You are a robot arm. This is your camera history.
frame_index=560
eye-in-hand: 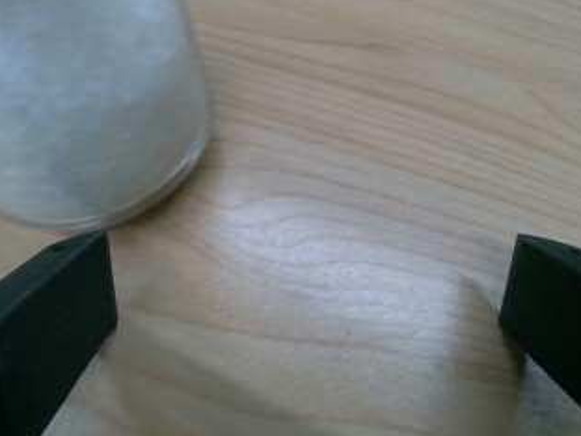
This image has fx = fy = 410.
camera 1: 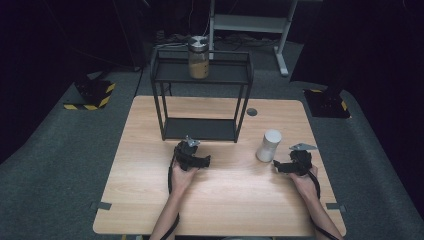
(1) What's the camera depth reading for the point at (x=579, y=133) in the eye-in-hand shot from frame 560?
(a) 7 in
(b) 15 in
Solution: a
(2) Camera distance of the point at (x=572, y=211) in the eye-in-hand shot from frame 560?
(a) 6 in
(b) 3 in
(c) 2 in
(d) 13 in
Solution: a
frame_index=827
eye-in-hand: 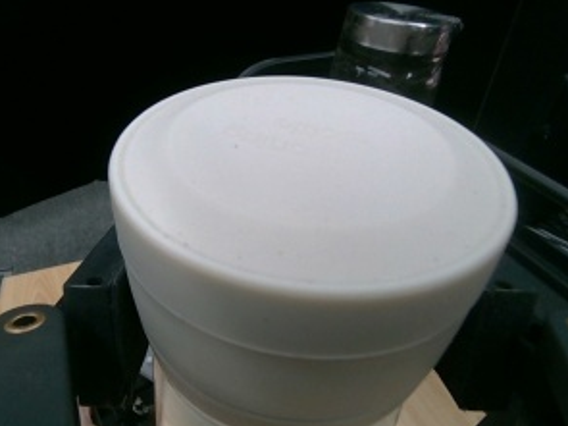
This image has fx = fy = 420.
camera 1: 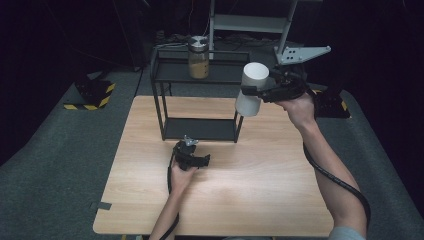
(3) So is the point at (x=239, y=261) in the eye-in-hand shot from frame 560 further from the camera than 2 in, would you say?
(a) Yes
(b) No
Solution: a
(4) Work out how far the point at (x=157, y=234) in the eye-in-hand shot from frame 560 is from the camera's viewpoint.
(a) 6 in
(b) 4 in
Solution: a
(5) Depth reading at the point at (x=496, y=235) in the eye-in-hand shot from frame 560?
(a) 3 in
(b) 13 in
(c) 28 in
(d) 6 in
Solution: d
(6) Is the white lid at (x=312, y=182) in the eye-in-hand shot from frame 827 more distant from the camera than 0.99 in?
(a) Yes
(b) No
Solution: a
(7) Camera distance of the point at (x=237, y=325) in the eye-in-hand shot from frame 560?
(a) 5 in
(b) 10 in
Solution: a
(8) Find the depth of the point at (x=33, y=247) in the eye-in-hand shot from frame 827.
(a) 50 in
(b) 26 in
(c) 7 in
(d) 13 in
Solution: a
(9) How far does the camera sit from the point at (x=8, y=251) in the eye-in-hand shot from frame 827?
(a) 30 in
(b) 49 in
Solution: b
